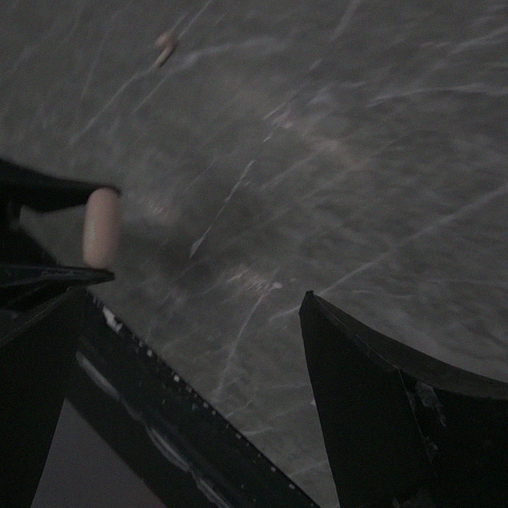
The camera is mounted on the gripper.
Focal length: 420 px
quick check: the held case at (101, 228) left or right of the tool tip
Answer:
Left.
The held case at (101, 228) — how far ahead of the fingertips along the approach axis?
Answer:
9.7cm.
